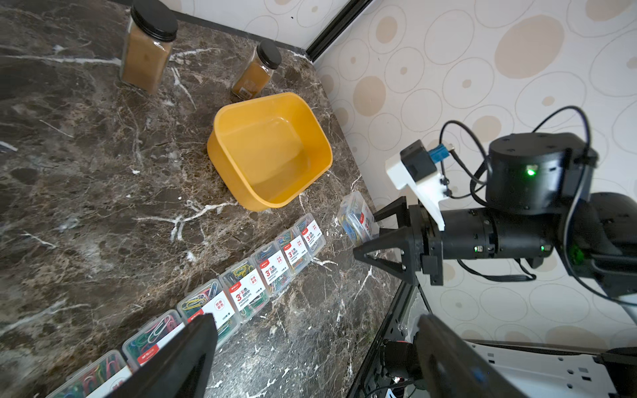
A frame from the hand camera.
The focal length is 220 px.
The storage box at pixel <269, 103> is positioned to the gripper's left.
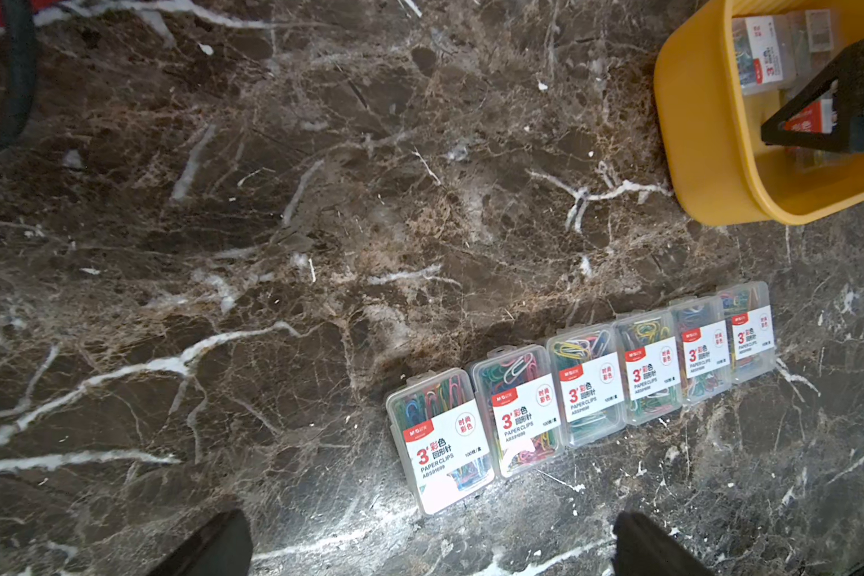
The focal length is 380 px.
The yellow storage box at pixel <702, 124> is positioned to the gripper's right.
